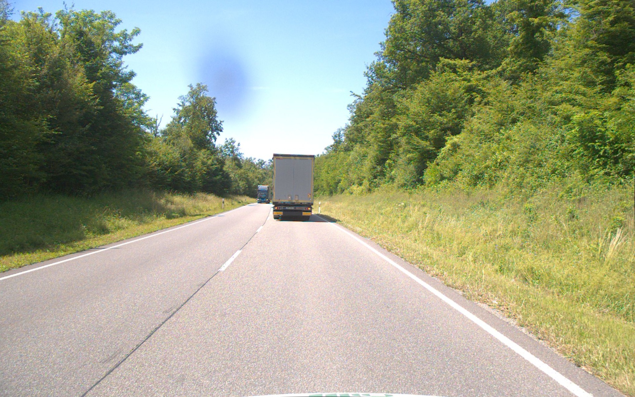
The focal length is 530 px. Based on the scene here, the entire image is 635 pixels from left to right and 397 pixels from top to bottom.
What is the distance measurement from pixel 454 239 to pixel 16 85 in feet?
66.7

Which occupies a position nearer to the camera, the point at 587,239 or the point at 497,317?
the point at 497,317

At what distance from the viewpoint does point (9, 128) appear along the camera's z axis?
22.7 metres

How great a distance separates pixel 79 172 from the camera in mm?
29827

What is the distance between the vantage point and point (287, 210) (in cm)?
3340

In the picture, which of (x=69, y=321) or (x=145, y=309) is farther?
(x=145, y=309)

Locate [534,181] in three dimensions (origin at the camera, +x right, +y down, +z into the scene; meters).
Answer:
(8.25, -0.53, 20.77)

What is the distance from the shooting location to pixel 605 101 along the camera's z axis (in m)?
20.5

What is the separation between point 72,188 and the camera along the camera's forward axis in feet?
104

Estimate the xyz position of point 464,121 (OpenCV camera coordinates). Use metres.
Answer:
(10.00, -4.94, 37.61)

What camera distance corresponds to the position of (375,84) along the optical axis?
55.9 m

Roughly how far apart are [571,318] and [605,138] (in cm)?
1321

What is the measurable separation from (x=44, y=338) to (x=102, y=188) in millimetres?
33650

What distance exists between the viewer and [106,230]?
22.3 m

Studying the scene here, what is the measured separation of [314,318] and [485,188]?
23.1 metres

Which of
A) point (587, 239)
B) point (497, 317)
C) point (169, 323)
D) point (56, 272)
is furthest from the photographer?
point (587, 239)

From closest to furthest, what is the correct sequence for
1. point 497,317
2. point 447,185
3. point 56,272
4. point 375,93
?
point 497,317
point 56,272
point 447,185
point 375,93

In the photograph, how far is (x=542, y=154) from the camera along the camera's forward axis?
23.2m

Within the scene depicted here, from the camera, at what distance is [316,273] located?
10779 millimetres

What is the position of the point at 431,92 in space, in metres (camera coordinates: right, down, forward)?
(8.49, -7.70, 41.87)

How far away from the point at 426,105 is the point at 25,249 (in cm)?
3485

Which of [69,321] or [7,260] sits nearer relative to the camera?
[69,321]

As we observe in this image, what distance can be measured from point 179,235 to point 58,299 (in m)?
12.7
